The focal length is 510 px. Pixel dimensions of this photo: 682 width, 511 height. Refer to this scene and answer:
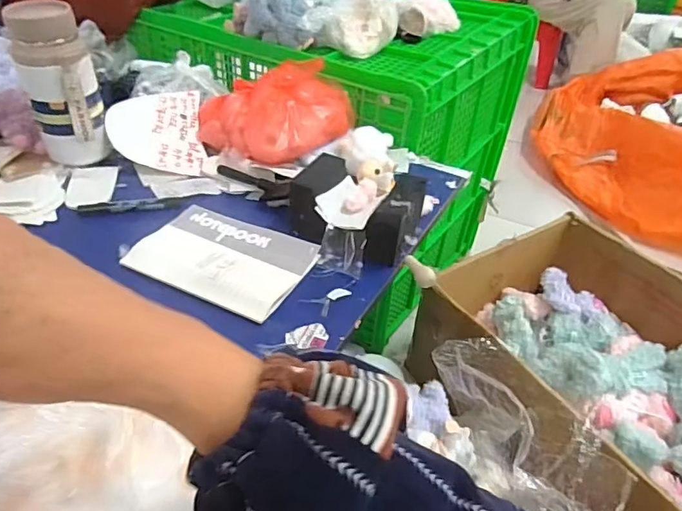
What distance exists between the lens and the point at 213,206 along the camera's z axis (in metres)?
0.71

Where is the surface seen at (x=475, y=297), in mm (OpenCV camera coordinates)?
(305, 99, 1160)

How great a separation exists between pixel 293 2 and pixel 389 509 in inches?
35.05

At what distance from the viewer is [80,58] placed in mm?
694

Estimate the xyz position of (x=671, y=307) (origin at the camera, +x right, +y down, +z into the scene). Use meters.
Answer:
(0.696, 0.114, 1.090)

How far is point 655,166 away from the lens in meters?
1.78

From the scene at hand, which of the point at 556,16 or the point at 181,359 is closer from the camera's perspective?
the point at 181,359

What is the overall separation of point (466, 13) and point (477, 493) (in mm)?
1124

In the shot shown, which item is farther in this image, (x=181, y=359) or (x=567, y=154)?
(x=567, y=154)

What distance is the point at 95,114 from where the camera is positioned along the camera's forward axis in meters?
0.74

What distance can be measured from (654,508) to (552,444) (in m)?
0.15

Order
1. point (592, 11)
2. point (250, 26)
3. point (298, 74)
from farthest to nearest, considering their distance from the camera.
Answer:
point (592, 11) > point (250, 26) > point (298, 74)

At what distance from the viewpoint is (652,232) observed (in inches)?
63.54

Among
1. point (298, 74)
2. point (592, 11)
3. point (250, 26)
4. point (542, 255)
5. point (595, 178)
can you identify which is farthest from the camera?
point (592, 11)

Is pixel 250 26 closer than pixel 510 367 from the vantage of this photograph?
No

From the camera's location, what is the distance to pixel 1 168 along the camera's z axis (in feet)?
2.39

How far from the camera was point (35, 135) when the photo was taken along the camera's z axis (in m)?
0.77

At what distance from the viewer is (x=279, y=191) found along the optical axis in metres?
0.73

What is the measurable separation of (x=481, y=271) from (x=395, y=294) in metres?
0.21

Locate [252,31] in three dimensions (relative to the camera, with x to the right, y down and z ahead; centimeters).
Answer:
(-15.8, -39.2, 93.9)

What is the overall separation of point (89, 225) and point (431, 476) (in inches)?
23.77

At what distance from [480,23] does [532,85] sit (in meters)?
1.73

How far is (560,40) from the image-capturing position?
2490mm
